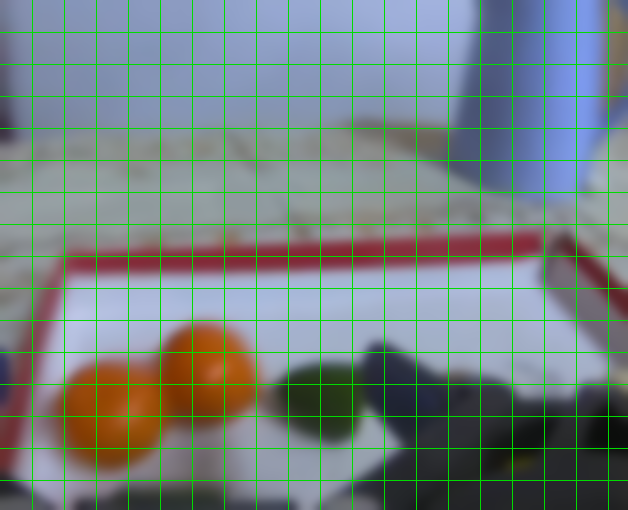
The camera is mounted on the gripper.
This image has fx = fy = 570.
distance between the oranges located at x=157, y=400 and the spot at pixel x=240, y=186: 302 mm
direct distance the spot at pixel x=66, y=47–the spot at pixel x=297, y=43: 505 mm
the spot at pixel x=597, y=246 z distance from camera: 444 mm
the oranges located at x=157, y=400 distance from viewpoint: 202 mm
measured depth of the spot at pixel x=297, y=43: 1087 mm
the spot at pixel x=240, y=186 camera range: 482 mm
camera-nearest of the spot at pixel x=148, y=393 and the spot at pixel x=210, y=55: The spot at pixel x=148, y=393
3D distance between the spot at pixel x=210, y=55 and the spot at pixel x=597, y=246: 892 mm
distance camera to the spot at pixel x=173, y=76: 1121 mm
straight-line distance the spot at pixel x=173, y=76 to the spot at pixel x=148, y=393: 1039 mm
